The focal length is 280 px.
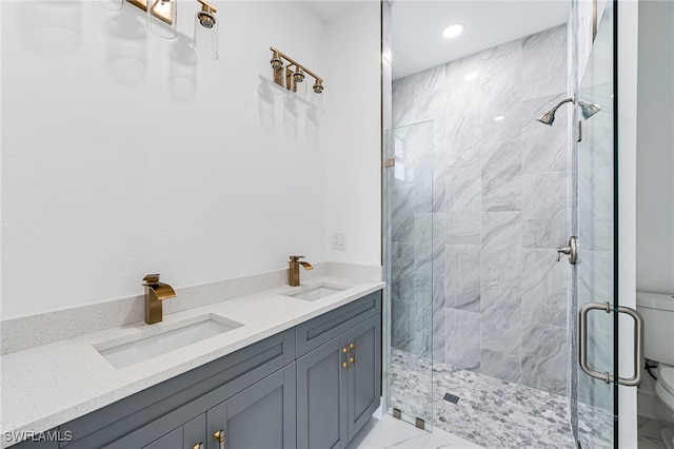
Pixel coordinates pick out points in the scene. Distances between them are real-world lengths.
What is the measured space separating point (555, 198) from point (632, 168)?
1409 millimetres

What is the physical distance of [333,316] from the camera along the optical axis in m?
1.39

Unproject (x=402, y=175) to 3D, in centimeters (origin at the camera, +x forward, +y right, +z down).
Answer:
(190, 44, -33)

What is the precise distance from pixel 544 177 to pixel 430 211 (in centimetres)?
103

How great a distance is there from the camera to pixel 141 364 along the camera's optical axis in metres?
0.76

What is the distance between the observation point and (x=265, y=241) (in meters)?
1.66

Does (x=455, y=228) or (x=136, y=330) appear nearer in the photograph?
(x=136, y=330)

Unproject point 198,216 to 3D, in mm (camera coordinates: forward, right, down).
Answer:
(1330, -656, -37)

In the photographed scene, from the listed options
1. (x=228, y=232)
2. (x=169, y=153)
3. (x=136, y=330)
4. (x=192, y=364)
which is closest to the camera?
(x=192, y=364)

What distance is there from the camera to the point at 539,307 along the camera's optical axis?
2.14 m

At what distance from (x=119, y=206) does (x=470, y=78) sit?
268 cm

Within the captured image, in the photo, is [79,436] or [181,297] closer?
[79,436]

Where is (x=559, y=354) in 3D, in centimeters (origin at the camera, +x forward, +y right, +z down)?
(208, 165, 96)

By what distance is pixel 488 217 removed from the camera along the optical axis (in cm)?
234

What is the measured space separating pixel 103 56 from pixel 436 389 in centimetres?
277

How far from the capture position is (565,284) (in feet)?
6.77

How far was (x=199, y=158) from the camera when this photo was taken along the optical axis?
1.33 meters

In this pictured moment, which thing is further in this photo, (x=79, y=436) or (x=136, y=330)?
(x=136, y=330)

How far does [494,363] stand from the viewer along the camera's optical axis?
7.56 feet

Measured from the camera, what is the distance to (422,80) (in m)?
2.68

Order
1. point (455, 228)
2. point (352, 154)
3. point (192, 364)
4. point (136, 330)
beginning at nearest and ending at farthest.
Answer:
1. point (192, 364)
2. point (136, 330)
3. point (352, 154)
4. point (455, 228)

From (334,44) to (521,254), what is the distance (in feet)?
7.08

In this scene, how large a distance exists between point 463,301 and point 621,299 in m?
1.64
